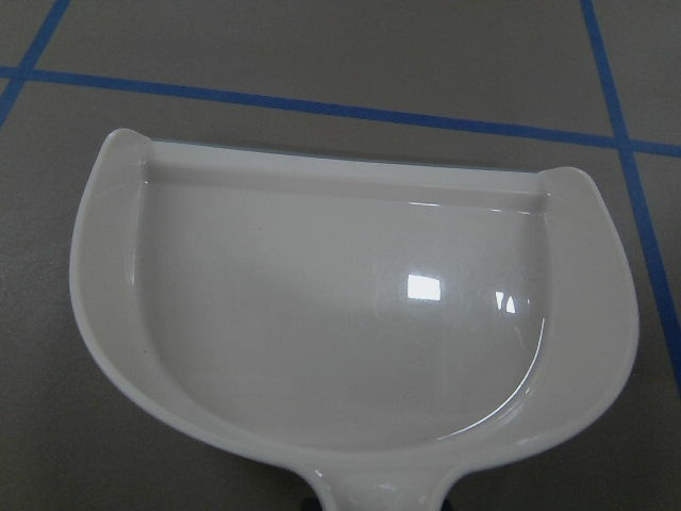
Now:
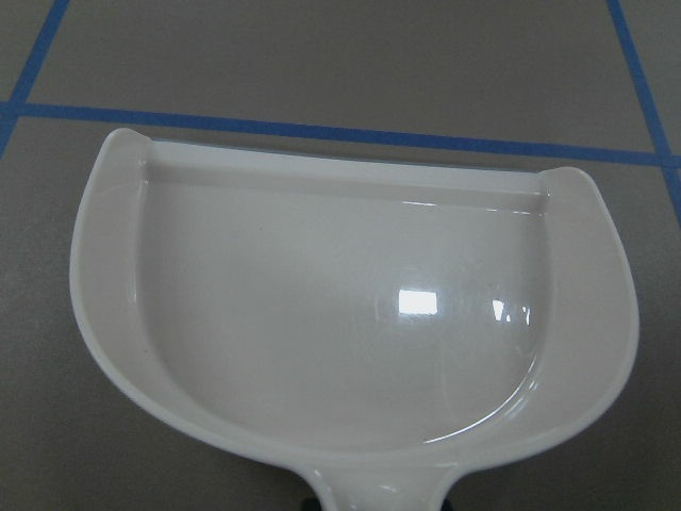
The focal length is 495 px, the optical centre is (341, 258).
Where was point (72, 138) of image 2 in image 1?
[75, 102]
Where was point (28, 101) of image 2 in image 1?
[36, 67]
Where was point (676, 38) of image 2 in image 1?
[643, 36]
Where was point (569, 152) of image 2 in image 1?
[534, 133]
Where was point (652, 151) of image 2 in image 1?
[611, 135]
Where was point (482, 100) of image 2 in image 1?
[456, 84]
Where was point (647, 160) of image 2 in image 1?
[606, 143]
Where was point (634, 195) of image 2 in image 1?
[591, 173]
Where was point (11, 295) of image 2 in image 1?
[11, 234]
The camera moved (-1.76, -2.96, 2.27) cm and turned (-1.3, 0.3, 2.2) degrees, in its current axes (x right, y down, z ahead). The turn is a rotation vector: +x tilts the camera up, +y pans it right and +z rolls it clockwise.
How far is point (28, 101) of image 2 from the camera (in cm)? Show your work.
Same point in image 1: (36, 67)
Lens distortion: small
With the camera's turn undone = (36, 67) rotated by (1.3, -0.3, -2.2) degrees = (22, 65)
Disparity in y = 65 − 101 = -36 px
Pixels from centre = 65 − 258 = -193 px
Depth = (focal length × move down − pixels from centre × move ahead) / disparity = (495 × (-2.96) − (-193) × 2.27) / (-36) = (-1465.2 − (-438.11)) / (-36) = -1027.09 / (-36) = 28.5 cm
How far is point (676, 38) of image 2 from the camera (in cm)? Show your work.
Same point in image 1: (643, 36)
Lens distortion: small
With the camera's turn undone = (643, 36) rotated by (1.3, -0.3, -2.2) degrees = (634, 12)
Disparity in x = 634 − 676 = -42 px
Pixels from centre = 634 − 341 = 293 px
Depth = (focal length × move right − pixels from centre × move ahead) / disparity = (495 × (-1.76) − 293 × 2.27) / (-42) = (-871.2 − 665.11) / (-42) = -1536.31 / (-42) = 36.6 cm
